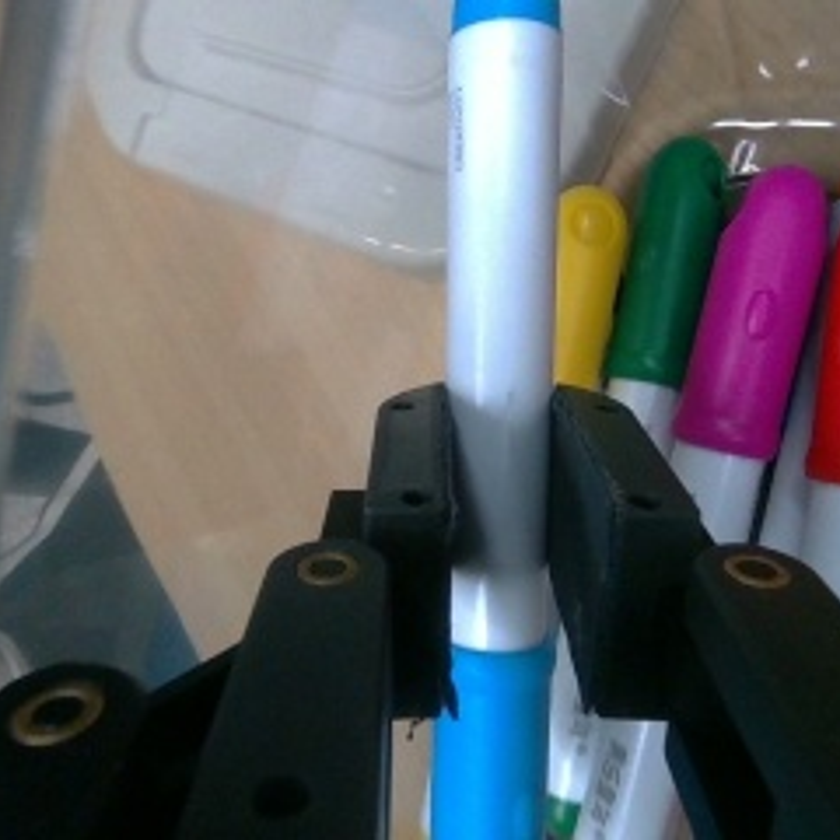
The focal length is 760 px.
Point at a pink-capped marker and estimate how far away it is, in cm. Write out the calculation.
Location: (771, 246)
Edges: (698, 339), (797, 364)
Span in pixels = sqrt((797 - 698)**2 + (364 - 339)**2) = 102 px
Actual span ~ 1.7 cm
Distance from the camera = focal length * actual span / span in pixels = 760 * 1.7 / 102 = 12.7 cm
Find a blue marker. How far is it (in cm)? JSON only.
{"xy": [502, 743], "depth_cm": 9.9}
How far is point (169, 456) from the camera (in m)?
0.226
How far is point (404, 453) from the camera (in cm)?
9.1
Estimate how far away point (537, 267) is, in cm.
9.9
